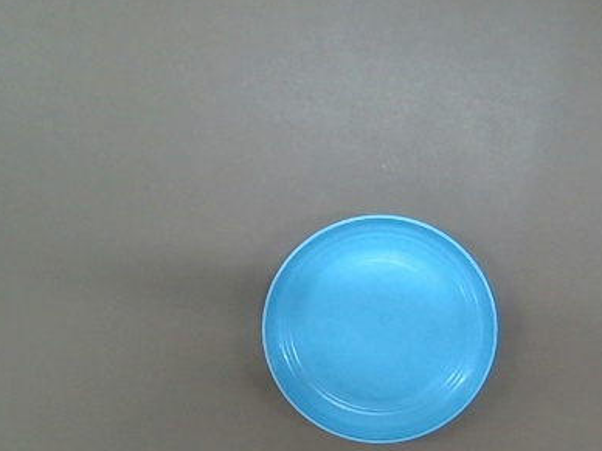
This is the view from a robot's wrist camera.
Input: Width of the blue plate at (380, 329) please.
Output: 19.8 centimetres
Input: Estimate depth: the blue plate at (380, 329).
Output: 52.6 centimetres
